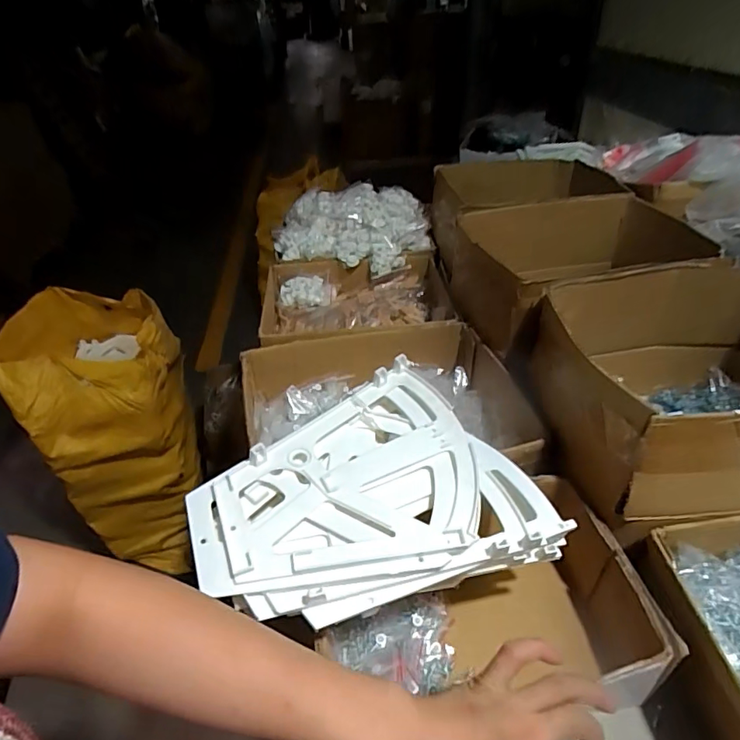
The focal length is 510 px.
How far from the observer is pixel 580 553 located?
20.85 inches

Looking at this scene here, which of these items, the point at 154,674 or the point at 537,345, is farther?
the point at 537,345

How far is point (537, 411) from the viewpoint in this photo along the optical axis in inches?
25.65

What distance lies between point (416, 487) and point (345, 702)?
0.202m

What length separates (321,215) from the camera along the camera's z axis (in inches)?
40.35

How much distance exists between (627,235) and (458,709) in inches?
27.13

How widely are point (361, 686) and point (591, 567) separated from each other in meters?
0.312

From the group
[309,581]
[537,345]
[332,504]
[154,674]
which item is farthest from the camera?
[537,345]

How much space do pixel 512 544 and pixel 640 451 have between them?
13.7cm

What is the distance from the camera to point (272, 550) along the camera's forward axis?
424 millimetres

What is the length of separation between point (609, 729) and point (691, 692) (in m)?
0.083

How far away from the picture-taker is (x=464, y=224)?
779 mm

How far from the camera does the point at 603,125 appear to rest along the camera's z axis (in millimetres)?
1304

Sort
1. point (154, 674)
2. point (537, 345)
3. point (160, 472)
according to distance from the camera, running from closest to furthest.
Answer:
point (154, 674) < point (537, 345) < point (160, 472)

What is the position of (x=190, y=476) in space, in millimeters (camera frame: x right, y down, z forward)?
(-489, 290, 1392)

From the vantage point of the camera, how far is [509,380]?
69.4 centimetres

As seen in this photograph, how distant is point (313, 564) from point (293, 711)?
0.113m

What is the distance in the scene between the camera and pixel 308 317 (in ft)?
3.019

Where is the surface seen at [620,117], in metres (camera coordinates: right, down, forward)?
(0.615, -0.621, 1.273)

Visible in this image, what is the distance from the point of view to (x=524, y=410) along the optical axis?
2.201 ft

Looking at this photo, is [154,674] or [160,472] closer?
[154,674]

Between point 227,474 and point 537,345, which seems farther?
point 537,345

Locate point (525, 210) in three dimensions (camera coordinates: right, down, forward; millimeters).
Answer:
(240, -247, 796)
